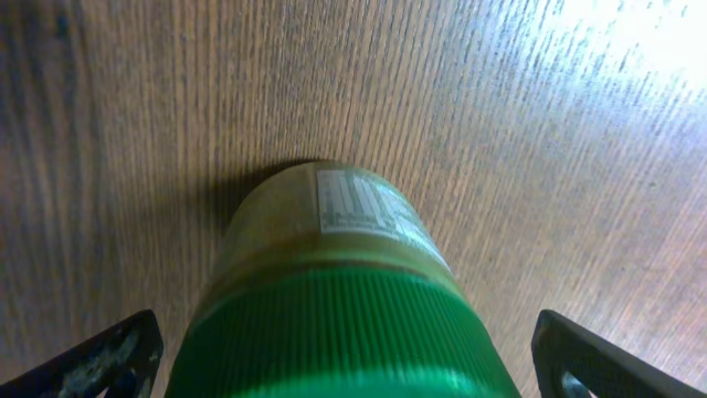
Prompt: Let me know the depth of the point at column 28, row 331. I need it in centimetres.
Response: 13.6

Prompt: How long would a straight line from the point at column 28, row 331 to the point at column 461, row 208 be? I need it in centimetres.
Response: 17.1

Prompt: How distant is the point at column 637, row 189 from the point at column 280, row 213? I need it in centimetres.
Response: 13.9

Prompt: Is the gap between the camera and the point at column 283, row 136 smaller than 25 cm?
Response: yes

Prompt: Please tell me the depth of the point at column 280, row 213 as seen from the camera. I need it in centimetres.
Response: 8.5

